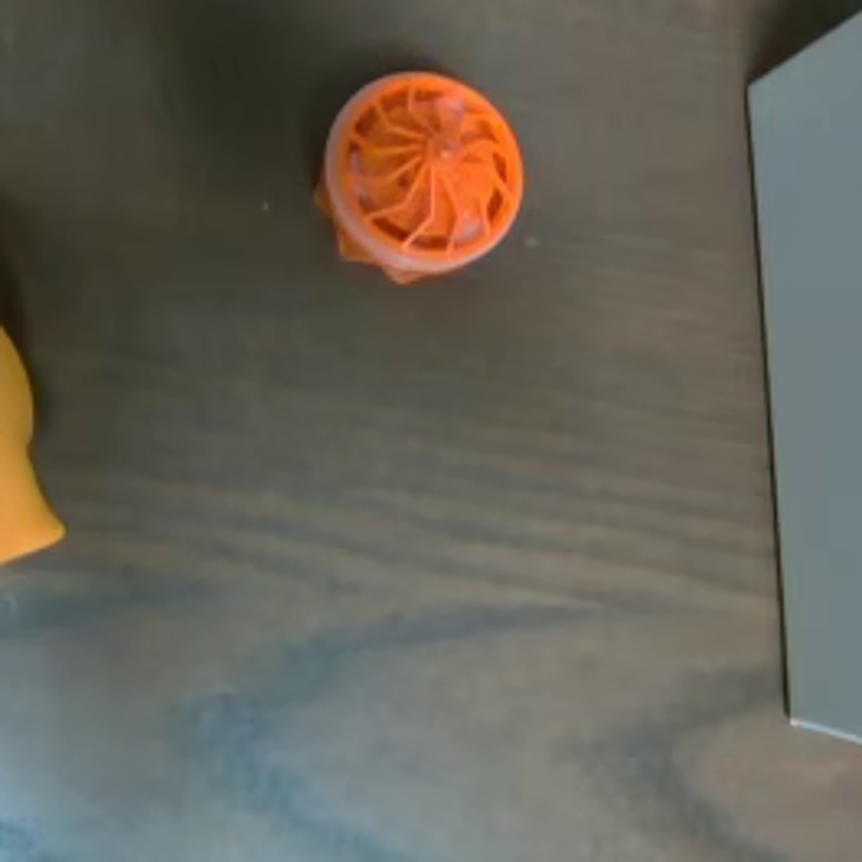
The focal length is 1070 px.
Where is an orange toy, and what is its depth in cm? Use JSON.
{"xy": [419, 187], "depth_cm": 26.5}
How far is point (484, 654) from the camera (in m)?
0.273
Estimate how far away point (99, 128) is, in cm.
27.5
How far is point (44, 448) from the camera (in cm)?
25.6
